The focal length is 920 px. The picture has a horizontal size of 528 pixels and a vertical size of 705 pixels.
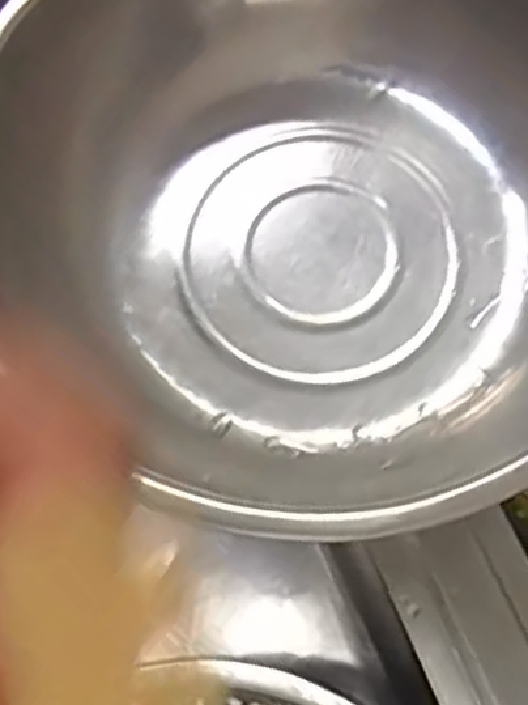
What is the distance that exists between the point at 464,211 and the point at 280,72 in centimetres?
9.7

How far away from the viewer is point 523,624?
328mm

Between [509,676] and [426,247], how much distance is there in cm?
16.1

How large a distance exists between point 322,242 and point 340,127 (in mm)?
52

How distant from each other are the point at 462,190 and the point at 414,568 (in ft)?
0.501

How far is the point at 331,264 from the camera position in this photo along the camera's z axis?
37.4 cm

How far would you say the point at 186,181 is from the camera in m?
0.386

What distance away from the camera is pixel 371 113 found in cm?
38.3

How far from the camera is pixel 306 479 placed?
278 millimetres

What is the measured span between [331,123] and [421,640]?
20.8cm

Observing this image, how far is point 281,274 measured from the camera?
0.374m

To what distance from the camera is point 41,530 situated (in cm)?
13.2

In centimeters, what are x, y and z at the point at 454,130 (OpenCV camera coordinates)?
(8.0, -9.4, 37.6)

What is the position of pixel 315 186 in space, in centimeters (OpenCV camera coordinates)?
(2.2, -7.1, 38.4)

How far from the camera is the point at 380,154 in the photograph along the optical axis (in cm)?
38.1

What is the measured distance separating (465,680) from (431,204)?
7.11 inches

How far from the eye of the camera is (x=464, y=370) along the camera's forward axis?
1.182 ft

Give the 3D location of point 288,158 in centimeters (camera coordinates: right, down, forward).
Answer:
(1.1, -8.4, 38.8)
